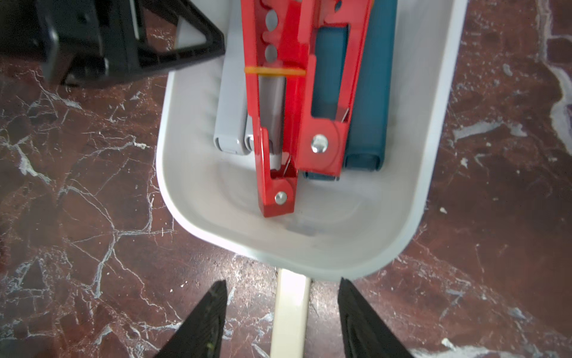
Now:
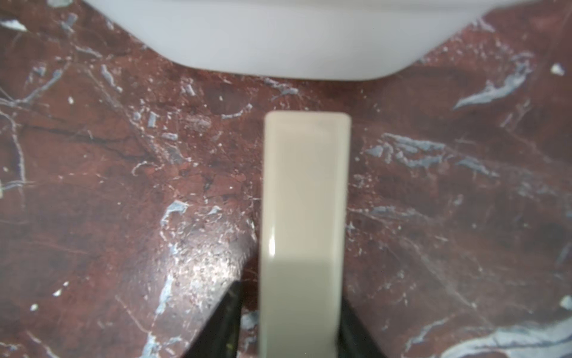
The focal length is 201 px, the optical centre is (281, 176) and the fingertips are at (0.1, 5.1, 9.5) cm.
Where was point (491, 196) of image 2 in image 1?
[402, 274]
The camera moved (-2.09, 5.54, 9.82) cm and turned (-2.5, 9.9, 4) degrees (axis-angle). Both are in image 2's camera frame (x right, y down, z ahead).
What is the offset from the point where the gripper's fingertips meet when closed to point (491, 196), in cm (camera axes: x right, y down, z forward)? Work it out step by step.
In image 1: (402, 274)
Lens distortion: small
Without the rotation = (402, 274) rotated by (2.5, -9.9, -4) degrees = (362, 249)
Disparity in x = 362 - 491 = -129 px
Pixels from centre = 362 - 281 = 81 px
Depth = (focal length · move right - pixels from centre · move ahead) / disparity = (201 · (-2.09) - 81 · 9.82) / (-129) = (-420.09 - 795.42) / (-129) = -1215.51 / (-129) = 9.4 cm
Right of the camera = (x - centre x) · depth / focal length = (491 - 281) · 9.4 / 201 = 9.8 cm
Down from the camera = (y - centre y) · depth / focal length = (196 - 176) · 9.4 / 201 = 0.9 cm
Offset = (right, down, depth) - fingertips = (9.8, 0.9, 9.4) - (0.1, 5.1, 9.5) = (9.7, -4.2, -0.1) cm
Would the fingertips close on that exact spot? no
